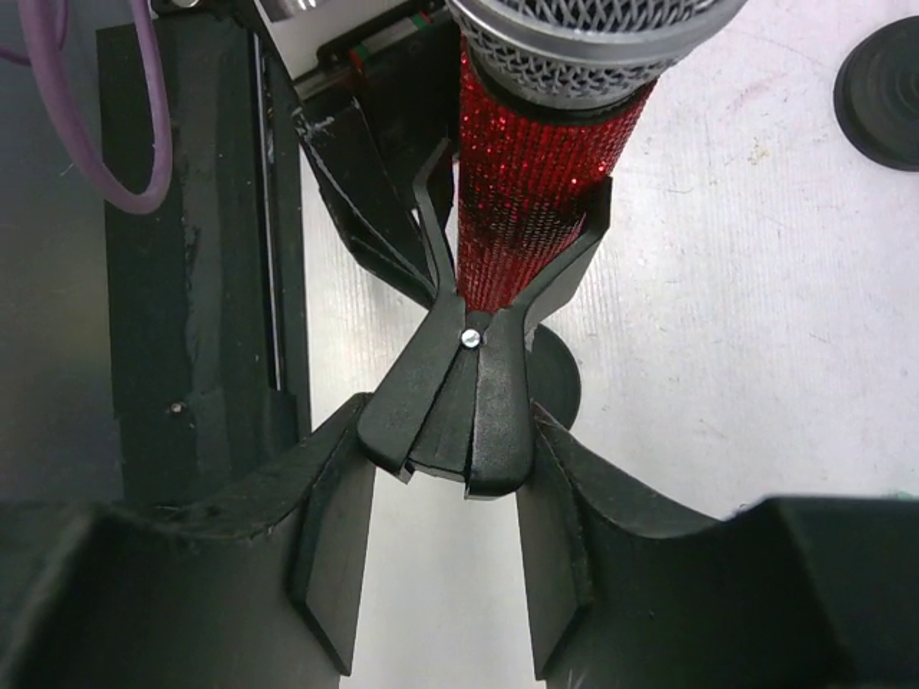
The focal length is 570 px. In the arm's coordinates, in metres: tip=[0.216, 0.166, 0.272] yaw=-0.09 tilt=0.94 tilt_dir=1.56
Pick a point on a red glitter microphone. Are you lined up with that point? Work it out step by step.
Red glitter microphone: at (560, 72)
Going straight down, the gripper lands at: (445, 413)
Offset right in the picture ≈ 0.026 m
Offset up in the picture ≈ 0.060 m
Picture right, in the arm's axes = (cos(yaw), sin(yaw)) = (cos(-0.09), sin(-0.09)) = (0.996, -0.090)
Picture up, in the arm's axes = (-sin(yaw), cos(yaw)) = (0.090, 0.996)
Move = offset right · picture right + offset up · picture up = 0.026 · (0.996, -0.090) + 0.060 · (0.090, 0.996) = (0.031, 0.057) m
Goal = tip + move = (0.216, 0.166) + (0.031, 0.057) = (0.247, 0.223) m
Distance to move = √(0.031² + 0.057²) = 0.065 m
Lined up (within 0.02 m)? 0.065 ≥ 0.02, so no
